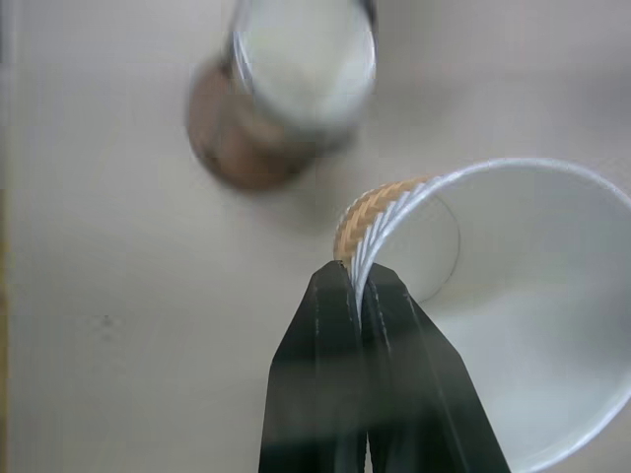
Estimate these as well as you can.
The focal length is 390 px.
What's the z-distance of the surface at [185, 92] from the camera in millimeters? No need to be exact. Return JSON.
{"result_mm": 274}

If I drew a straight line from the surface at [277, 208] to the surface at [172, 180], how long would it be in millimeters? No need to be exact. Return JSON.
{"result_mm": 77}

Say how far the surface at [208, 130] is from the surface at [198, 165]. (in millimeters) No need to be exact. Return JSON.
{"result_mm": 26}

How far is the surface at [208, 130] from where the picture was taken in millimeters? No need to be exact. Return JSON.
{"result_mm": 278}

